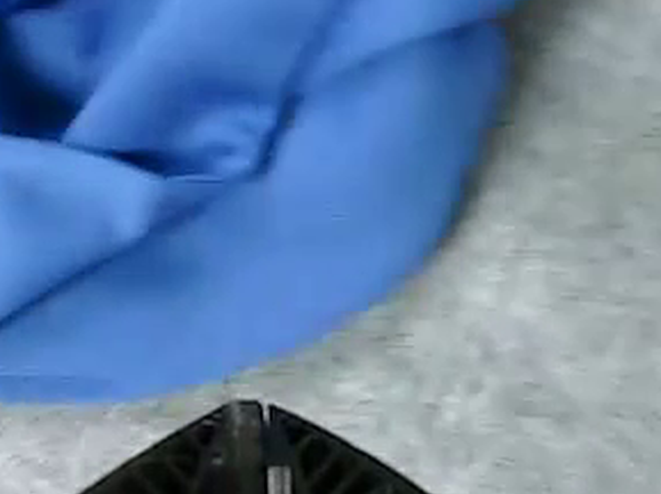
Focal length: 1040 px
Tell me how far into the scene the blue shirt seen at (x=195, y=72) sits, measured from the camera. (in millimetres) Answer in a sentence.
From the lens, the blue shirt seen at (x=195, y=72) is about 208 millimetres away.
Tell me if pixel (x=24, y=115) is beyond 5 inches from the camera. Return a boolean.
True
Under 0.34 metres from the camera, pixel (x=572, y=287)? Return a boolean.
True
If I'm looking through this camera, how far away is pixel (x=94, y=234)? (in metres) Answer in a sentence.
From the lens, pixel (x=94, y=234) is about 0.211 metres away.
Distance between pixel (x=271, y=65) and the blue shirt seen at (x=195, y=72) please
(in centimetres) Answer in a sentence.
Taking depth into account, pixel (x=271, y=65) and the blue shirt seen at (x=195, y=72) are 1.5 centimetres apart.
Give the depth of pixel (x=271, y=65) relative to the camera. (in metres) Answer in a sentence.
The distance from the camera to pixel (x=271, y=65) is 0.206 metres.
